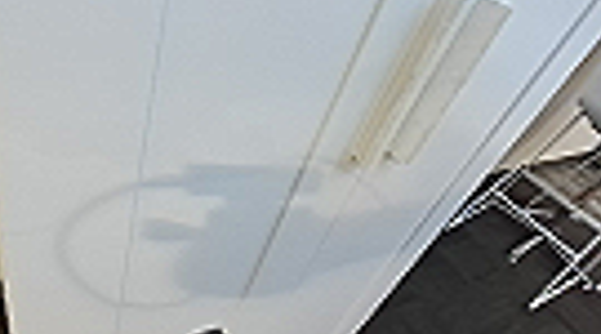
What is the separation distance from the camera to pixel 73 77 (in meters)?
0.256

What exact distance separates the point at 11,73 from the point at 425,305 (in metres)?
1.618

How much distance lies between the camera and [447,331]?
1.514m

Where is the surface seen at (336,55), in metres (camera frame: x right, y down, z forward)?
(0.031, -0.100, 0.366)

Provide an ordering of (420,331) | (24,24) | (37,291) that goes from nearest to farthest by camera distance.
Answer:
(24,24) < (37,291) < (420,331)

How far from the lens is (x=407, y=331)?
4.773 ft

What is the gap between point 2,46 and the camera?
224mm

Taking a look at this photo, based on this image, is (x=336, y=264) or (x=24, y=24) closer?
(x=24, y=24)

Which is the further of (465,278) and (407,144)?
(465,278)

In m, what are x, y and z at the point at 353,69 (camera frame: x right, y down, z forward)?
(0.050, -0.093, 0.387)

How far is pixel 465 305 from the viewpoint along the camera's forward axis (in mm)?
1655

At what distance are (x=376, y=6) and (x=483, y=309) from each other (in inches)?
65.11

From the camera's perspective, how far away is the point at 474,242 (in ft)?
6.597

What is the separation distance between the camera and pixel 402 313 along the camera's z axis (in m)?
1.512

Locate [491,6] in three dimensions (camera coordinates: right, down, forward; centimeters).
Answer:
(18.1, -15.2, 39.8)

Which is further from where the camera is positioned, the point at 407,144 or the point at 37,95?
the point at 407,144

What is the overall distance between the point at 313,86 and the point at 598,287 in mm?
2316

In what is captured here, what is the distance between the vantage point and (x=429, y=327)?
4.938ft

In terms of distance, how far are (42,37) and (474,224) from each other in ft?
7.269

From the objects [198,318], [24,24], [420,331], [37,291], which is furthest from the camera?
[420,331]

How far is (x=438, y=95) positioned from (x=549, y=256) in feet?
6.874

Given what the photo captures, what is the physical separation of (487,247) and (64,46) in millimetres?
2126

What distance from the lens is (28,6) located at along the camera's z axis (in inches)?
8.59
